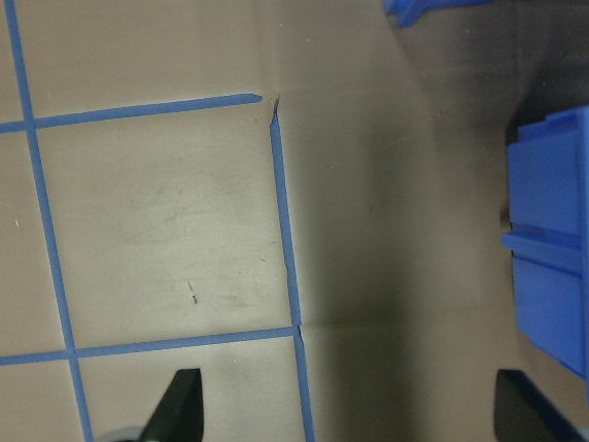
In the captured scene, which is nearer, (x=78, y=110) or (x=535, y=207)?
(x=535, y=207)

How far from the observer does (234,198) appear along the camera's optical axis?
0.470m

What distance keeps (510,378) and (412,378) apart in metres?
0.380

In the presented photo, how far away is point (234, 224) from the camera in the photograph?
1.553 ft

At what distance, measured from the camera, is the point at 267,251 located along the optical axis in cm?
47.6

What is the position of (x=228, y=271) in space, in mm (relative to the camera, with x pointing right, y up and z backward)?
(-67, -51, -480)

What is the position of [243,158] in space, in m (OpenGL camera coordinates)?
(-0.050, 0.061, -0.465)

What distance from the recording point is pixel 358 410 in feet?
1.616

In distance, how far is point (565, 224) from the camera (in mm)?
349

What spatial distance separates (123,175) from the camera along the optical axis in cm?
47.1

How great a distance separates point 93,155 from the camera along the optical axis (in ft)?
1.541

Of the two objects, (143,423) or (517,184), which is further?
(143,423)

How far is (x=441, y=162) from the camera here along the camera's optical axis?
1.504 ft

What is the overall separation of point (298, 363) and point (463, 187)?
0.242 meters

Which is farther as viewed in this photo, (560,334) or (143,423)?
(143,423)

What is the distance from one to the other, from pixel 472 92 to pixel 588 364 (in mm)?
255

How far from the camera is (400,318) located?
1.571ft

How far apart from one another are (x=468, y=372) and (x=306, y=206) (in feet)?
0.778

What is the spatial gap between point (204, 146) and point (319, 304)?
19.4cm

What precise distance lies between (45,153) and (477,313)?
0.456 meters

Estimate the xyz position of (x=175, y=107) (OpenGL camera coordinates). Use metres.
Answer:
(-0.114, 0.109, -0.461)
